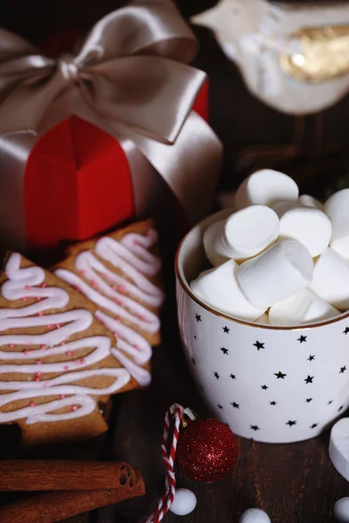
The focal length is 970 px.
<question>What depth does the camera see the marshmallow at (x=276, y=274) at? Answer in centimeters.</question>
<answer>The camera is 41.0 cm from the marshmallow at (x=276, y=274).</answer>
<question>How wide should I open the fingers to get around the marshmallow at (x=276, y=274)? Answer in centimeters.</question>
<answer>The marshmallow at (x=276, y=274): about 2.2 cm.</answer>
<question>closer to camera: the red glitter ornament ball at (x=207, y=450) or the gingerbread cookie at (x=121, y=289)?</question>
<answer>The red glitter ornament ball is nearer the lens.</answer>
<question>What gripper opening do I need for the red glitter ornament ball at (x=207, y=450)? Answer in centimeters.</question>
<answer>I'd say 2.8 cm.</answer>
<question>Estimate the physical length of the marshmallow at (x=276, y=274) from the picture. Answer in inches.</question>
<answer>Somewhere around 1.3 in.</answer>
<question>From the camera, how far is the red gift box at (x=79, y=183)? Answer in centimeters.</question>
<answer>The depth is 47.4 cm.</answer>
